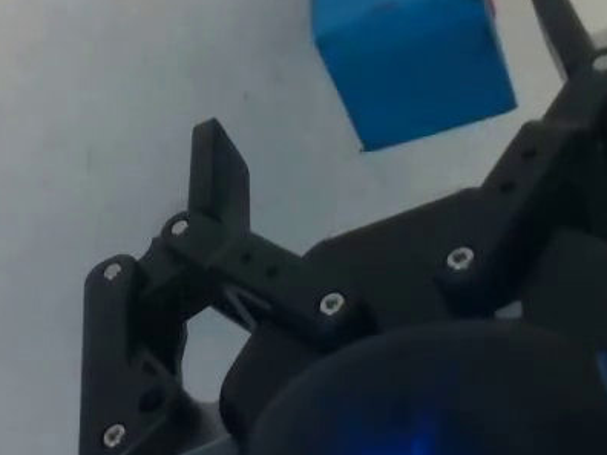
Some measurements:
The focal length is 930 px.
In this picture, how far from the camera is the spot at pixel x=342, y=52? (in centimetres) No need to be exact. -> ~27 cm
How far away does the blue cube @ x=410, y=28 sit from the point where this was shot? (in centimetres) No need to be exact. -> ~26 cm
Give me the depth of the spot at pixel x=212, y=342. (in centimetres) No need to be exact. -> ~52 cm
